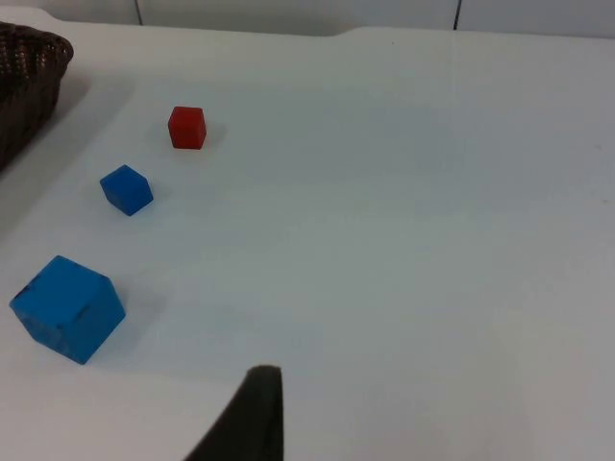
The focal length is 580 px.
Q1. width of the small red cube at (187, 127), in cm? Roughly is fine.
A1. 4 centimetres.

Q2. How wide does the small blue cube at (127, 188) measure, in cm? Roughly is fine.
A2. 4 centimetres.

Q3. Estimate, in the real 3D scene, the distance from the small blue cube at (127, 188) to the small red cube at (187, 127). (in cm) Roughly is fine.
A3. 9 centimetres.

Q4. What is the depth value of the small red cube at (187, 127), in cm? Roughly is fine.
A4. 57 centimetres.

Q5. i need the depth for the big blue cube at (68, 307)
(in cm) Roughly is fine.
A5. 41 centimetres.

